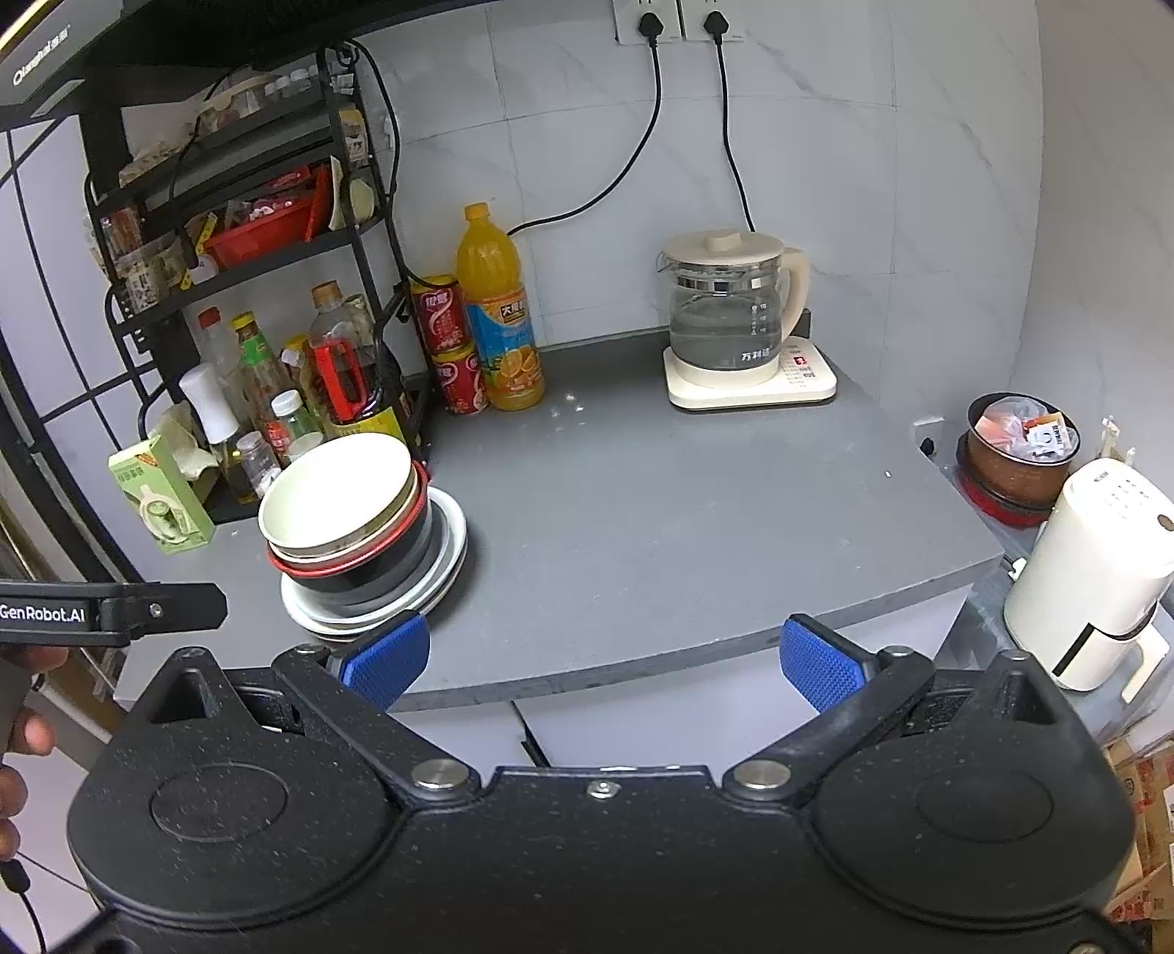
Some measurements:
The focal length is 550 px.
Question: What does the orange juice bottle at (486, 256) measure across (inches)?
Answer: Looks like 3.1 in.

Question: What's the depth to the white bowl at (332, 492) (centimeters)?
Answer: That's 47.6 cm.

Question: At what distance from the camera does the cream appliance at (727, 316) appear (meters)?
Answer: Close to 0.610 m.

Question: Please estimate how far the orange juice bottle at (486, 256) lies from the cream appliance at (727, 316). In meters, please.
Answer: Looks like 0.298 m.

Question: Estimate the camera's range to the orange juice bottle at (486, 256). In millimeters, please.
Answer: 616 mm from the camera.

